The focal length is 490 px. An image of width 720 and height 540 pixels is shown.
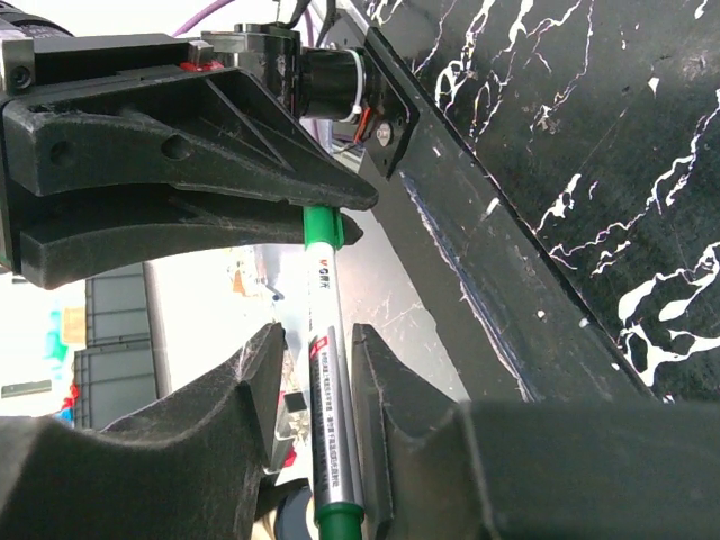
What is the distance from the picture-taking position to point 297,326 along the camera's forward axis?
0.736 metres

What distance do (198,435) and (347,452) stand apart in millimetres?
58

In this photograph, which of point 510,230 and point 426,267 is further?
point 426,267

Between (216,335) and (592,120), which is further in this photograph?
(216,335)

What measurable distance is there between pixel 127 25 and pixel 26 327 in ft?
7.515

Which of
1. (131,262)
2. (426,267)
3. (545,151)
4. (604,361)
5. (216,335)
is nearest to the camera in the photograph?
(131,262)

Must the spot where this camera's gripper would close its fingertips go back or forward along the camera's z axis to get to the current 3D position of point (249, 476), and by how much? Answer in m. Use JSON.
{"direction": "back", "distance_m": 0.059}

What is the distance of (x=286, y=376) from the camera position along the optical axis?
0.803 m

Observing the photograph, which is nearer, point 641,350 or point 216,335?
point 641,350

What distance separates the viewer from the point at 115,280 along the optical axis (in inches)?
98.89

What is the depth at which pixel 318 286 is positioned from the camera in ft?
0.507

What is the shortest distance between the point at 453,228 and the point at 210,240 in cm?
21.9

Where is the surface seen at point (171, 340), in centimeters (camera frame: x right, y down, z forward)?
(-93.4, 34.8, 236.9)

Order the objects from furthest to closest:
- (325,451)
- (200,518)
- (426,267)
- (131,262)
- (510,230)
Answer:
(426,267) → (510,230) → (131,262) → (325,451) → (200,518)

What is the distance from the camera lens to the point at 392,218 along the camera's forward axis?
43.9 centimetres

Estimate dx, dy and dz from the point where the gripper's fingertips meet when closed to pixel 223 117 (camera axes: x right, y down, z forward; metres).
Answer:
(-0.038, -0.077, 0.035)

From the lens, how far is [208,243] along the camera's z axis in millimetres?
183

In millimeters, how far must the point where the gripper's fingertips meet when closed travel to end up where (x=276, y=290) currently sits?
680

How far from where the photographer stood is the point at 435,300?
387mm

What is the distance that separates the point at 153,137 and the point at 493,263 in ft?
0.776

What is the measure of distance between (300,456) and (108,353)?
171.3 cm

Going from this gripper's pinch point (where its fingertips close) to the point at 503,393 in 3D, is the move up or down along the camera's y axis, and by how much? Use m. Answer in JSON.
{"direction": "down", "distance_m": 0.062}

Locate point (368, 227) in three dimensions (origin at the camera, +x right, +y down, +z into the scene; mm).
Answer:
(8, -42, 484)

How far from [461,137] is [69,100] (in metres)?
0.261

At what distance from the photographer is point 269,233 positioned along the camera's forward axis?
0.615ft

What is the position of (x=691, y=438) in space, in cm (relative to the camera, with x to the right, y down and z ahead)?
(2.3, 1.2, 3.4)

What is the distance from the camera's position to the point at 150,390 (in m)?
2.146
